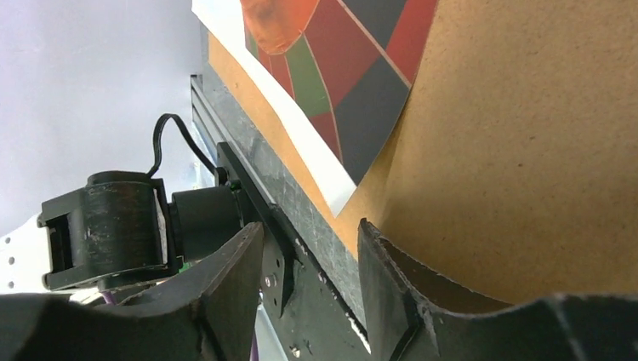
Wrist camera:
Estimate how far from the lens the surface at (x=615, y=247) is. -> 0.077 m.
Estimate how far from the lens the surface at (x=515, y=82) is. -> 0.092 m.
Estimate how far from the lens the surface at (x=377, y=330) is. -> 0.108 m.
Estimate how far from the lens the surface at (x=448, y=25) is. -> 0.108 m.
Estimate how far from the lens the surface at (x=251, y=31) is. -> 0.268 m.
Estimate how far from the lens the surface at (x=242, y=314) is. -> 0.105 m.
